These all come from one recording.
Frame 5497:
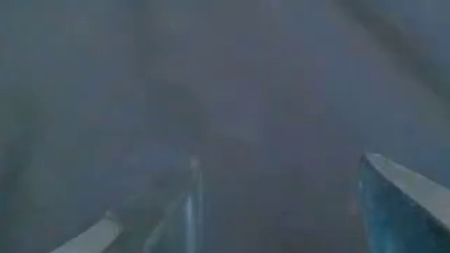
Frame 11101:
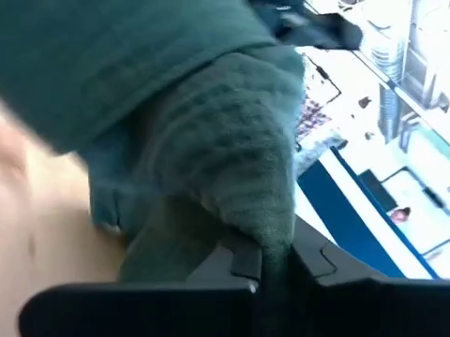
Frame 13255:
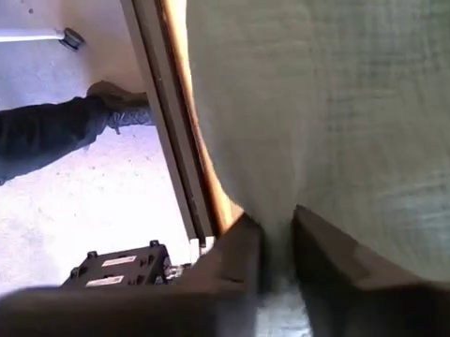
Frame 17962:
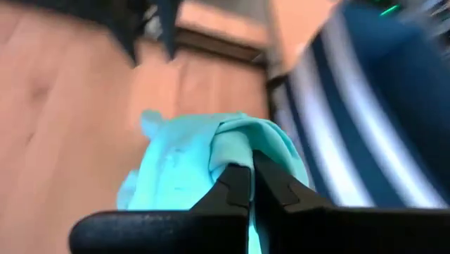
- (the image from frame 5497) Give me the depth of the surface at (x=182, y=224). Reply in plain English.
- 8.7 centimeters from the camera.
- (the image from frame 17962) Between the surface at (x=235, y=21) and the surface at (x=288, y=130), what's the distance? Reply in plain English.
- It comes to 39.9 centimeters.
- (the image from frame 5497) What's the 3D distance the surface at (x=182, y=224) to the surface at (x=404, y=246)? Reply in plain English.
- Roughly 4.1 centimeters.
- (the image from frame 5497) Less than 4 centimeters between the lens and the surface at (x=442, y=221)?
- No.
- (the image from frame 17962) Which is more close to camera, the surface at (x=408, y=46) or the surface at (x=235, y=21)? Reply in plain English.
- The surface at (x=408, y=46), I think.
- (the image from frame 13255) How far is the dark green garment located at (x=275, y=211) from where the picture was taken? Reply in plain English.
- The camera is 8.8 centimeters from the dark green garment located at (x=275, y=211).
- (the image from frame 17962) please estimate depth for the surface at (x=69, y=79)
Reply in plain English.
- 45.4 centimeters or so.
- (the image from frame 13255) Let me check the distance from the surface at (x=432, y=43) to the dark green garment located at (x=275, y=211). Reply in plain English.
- That's roughly 10.4 centimeters.
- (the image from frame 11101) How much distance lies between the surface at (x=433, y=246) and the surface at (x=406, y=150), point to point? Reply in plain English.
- I'd say 110.5 centimeters.
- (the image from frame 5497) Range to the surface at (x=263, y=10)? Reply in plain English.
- 16.8 centimeters or so.
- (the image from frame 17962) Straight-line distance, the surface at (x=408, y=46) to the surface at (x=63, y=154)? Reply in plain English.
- Close to 75.9 centimeters.
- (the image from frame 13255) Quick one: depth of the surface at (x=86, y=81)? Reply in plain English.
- The surface at (x=86, y=81) sits about 99.9 centimeters away.
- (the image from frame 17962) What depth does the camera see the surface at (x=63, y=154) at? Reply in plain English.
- Its depth is about 39.2 centimeters.
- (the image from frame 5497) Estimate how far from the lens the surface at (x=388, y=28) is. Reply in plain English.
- It's about 17.1 centimeters away.
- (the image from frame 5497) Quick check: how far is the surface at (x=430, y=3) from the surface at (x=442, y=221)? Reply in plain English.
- Around 12.3 centimeters, point to point.
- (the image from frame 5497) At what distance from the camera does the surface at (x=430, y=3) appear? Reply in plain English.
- 16.9 centimeters or so.
